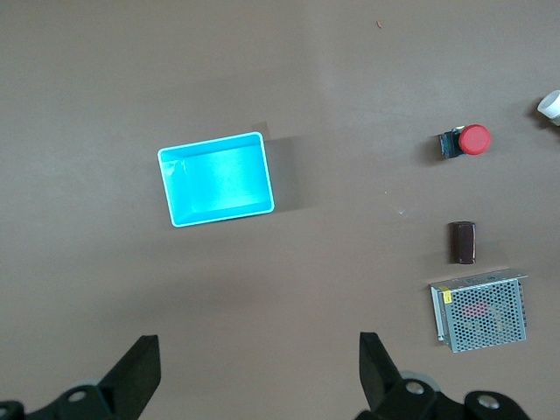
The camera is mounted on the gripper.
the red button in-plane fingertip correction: right by 0.26m; up by 0.14m
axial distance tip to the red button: 0.28m
